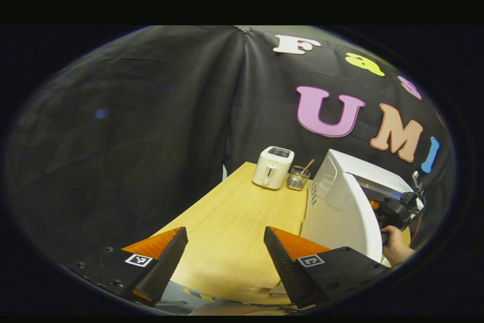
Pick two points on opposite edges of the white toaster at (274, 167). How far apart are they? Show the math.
Actual size ≈ 12.6 cm
Edges: (257, 162), (288, 172)
Size in pixels = √((288 - 257)² + (172 - 162)²) = 33 px
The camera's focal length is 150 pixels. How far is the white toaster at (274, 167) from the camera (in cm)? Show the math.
Distance from the camera = focal length · actual size / size in pixels = 150 · 12.6 / 33 = 57.3 cm
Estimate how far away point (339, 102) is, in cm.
46.9
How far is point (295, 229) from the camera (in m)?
0.403
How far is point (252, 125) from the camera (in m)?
0.731
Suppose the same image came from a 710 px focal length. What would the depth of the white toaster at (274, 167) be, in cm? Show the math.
Distance from the camera = focal length · actual size / size in pixels = 710 · 12.6 / 33 = 271.1 cm
